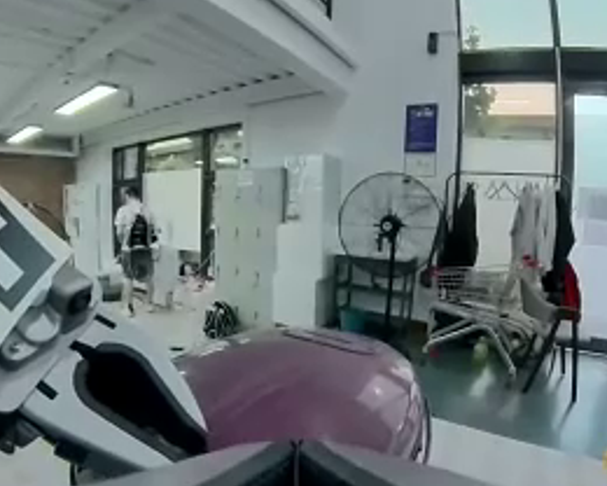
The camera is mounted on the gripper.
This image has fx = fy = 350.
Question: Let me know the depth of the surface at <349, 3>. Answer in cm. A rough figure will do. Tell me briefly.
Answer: The surface at <349, 3> is at a depth of 338 cm.

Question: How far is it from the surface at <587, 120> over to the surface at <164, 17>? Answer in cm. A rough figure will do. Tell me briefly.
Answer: The distance separating the surface at <587, 120> and the surface at <164, 17> is roughly 350 cm.

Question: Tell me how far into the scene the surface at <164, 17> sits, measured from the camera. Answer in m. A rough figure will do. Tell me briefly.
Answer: The camera is separated from the surface at <164, 17> by 2.11 m.

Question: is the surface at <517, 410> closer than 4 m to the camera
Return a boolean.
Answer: true

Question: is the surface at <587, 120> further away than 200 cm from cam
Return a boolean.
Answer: true

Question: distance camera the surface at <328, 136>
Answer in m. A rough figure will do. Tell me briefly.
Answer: The surface at <328, 136> is at a depth of 3.60 m.

